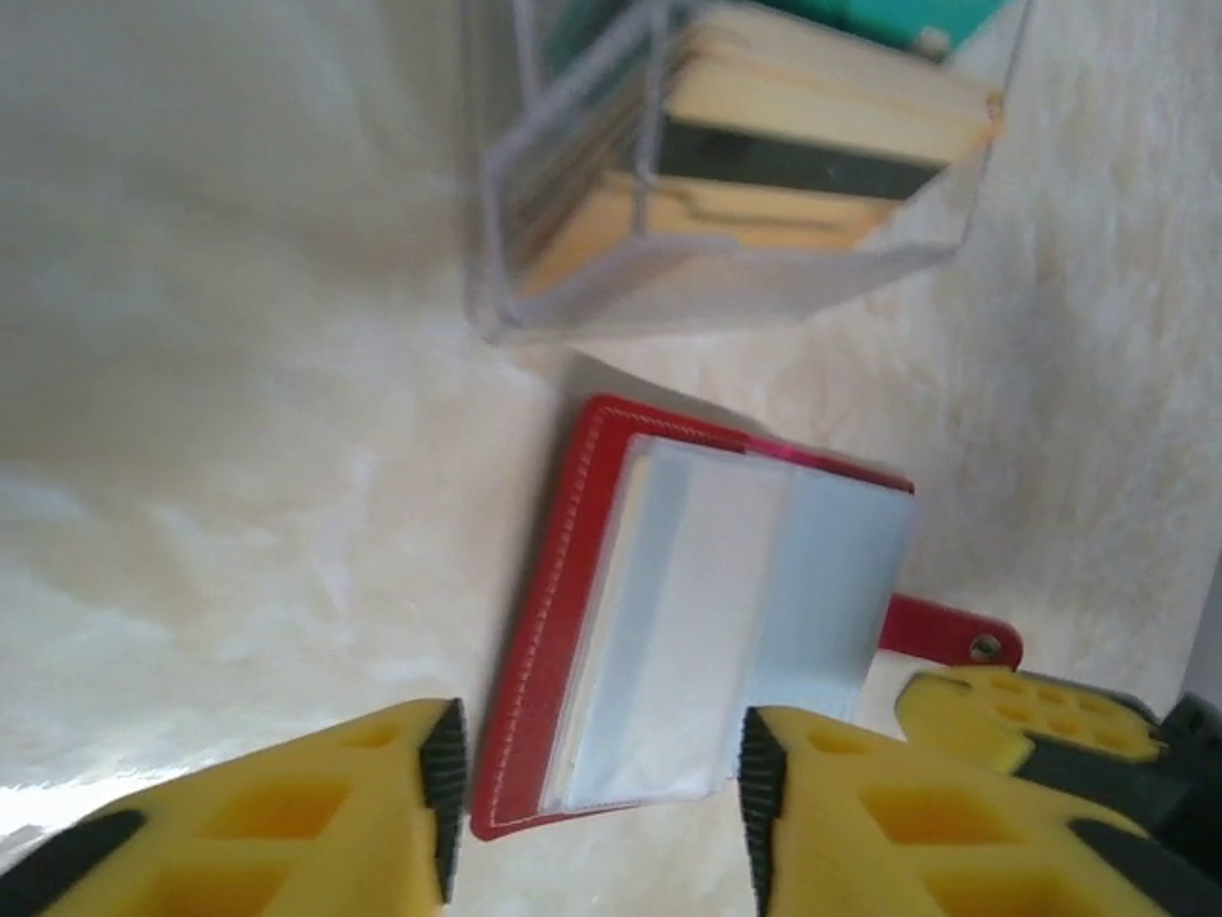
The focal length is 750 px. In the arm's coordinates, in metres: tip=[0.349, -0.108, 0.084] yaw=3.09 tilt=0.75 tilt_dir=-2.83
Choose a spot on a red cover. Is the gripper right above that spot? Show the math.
Red cover: at (524, 715)
Going straight down, the gripper lands at: (366, 582)
Error right in the picture ≈ 0.032 m
Error up in the picture ≈ -0.037 m
Picture right, in the arm's axes = (cos(yaw), sin(yaw)) = (cos(3.09), sin(3.09)) = (-0.999, 0.052)
Picture up, in the arm's axes = (-sin(yaw), cos(yaw)) = (-0.052, -0.999)
Move = error right * picture right + error up * picture up = 0.032 * (-0.999, 0.052) + (-0.037) * (-0.052, -0.999) = (-0.030, 0.039) m
New position = tip + move = (0.349, -0.108) + (-0.030, 0.039) = (0.319, -0.069) m
Distance to move = sqrt((-0.030)^2 + 0.039^2) = 0.049 m
Lined up (within 0.02 m)? 0.049 >= 0.02, so no
